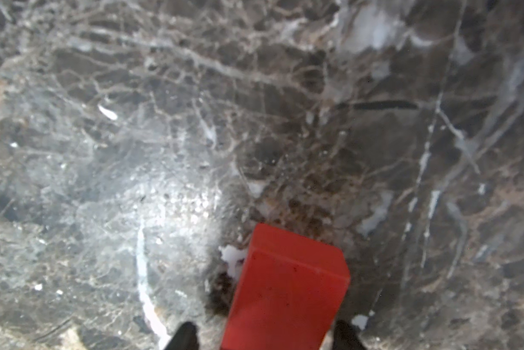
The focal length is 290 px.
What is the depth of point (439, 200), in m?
0.087
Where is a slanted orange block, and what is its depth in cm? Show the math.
Pixel: (295, 279)
Edges: (230, 311), (322, 340)
Apparent size = sqrt((322 - 230)^2 + (340 - 311)^2) = 96 px
Actual size ≈ 2.9 cm
Distance = focal length * actual size / apparent size = 290 * 2.9 / 96 = 8.8 cm
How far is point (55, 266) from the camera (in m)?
0.106
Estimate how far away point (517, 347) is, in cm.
10.0
